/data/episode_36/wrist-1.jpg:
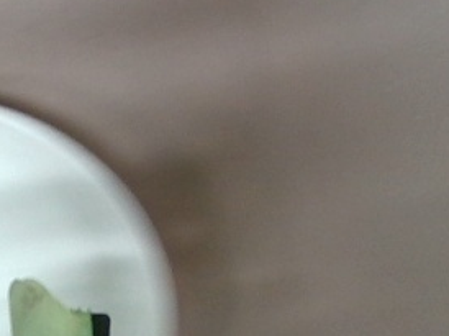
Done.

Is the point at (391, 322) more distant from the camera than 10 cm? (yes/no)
Yes
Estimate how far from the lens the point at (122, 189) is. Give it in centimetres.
27.5 cm
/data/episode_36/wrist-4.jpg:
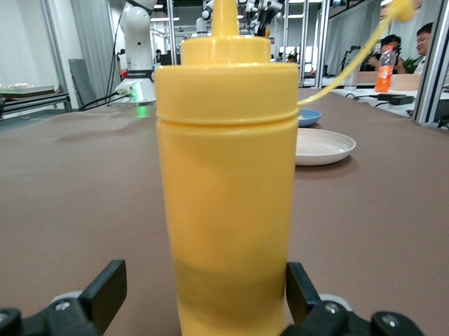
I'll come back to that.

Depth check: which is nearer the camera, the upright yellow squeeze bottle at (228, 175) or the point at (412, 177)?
The upright yellow squeeze bottle at (228, 175)
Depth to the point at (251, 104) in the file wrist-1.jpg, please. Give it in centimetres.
27.5 cm
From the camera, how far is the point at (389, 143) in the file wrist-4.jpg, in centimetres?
57.7 cm
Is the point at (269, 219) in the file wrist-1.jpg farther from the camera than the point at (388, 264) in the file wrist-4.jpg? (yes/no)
Yes
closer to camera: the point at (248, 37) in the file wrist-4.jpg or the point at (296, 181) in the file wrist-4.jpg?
The point at (248, 37) in the file wrist-4.jpg
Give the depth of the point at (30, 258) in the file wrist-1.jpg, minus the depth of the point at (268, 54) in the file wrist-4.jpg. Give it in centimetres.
18.8 cm
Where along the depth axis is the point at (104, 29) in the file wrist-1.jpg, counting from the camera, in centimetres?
26.1 cm
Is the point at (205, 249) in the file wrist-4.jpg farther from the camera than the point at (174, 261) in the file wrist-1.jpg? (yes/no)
No
